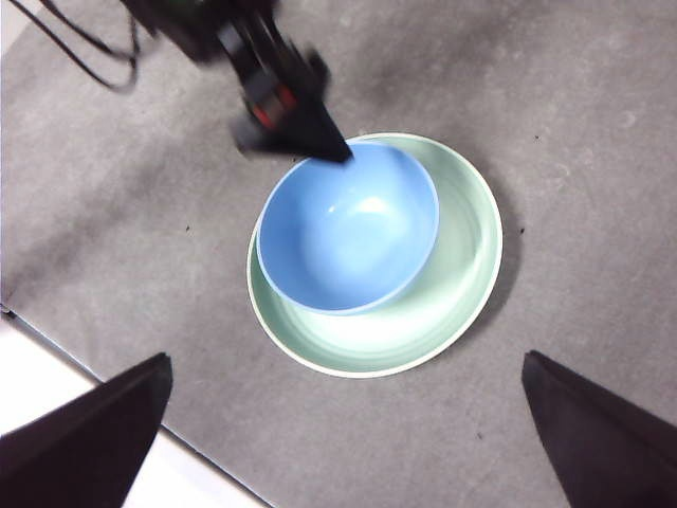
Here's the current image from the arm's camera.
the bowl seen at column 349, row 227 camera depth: 0.395 metres
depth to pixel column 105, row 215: 0.495 metres
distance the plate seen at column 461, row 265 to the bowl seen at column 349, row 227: 0.097 metres
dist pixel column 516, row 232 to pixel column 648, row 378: 0.125 metres
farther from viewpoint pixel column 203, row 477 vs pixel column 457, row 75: pixel column 457, row 75
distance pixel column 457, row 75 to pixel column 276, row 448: 0.344 metres
